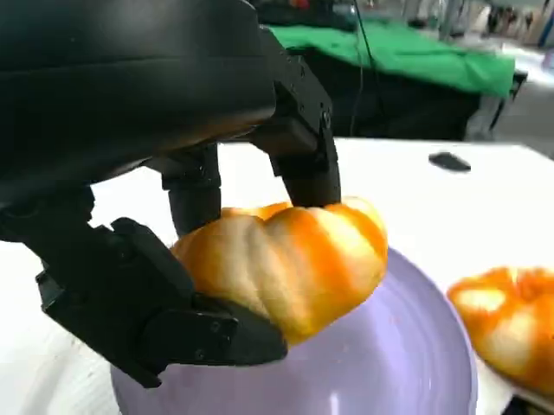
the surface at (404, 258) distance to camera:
24.7 centimeters
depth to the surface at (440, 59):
71.6 centimeters
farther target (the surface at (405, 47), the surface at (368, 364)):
The surface at (405, 47)
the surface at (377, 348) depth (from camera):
20.8 centimeters
